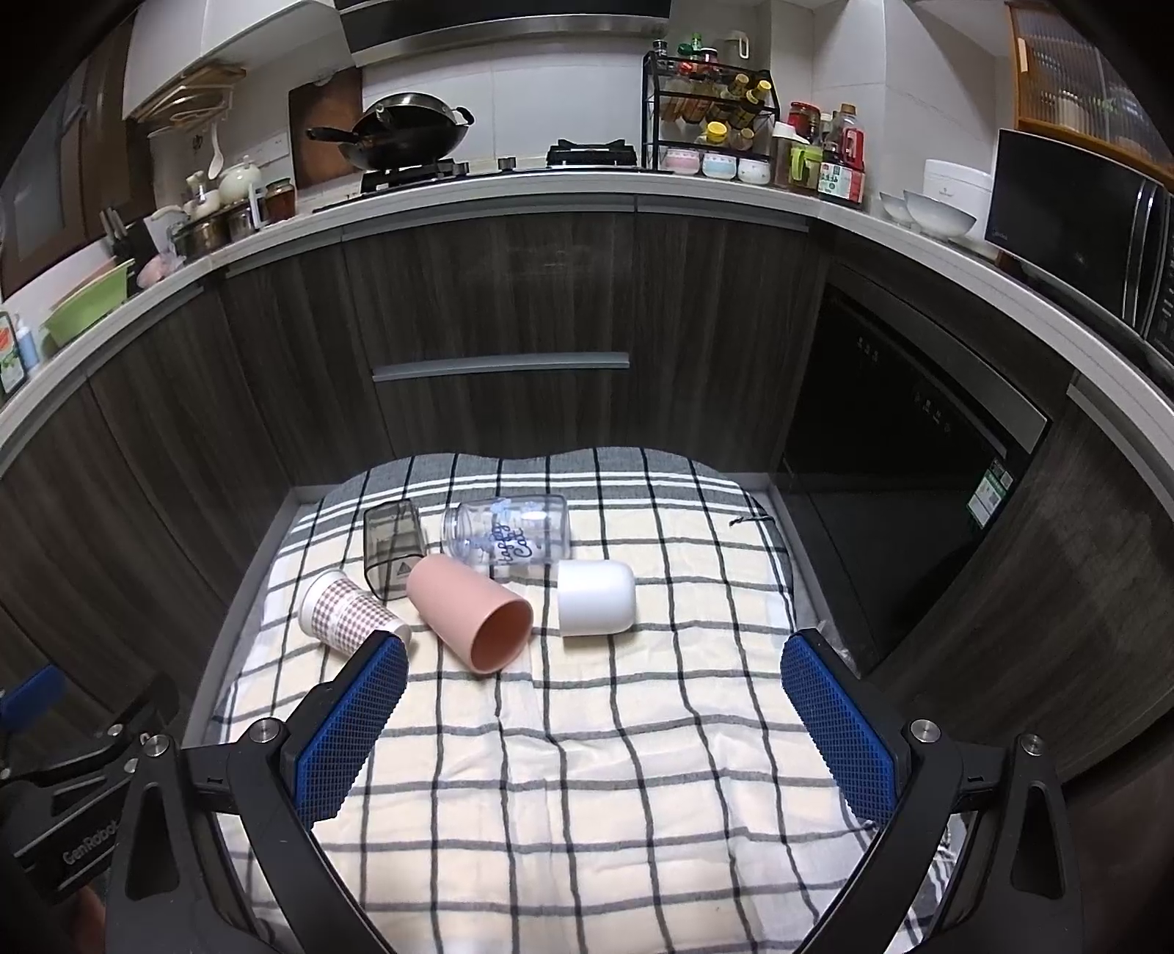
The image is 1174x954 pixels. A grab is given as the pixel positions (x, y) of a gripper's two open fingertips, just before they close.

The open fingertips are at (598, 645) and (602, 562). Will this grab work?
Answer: Yes

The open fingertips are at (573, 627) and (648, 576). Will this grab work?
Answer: No

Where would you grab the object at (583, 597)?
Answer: [[550, 616], [639, 591]]

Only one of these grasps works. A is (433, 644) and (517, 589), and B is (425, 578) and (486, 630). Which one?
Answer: A

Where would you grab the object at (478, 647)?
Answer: [[425, 641], [492, 575]]

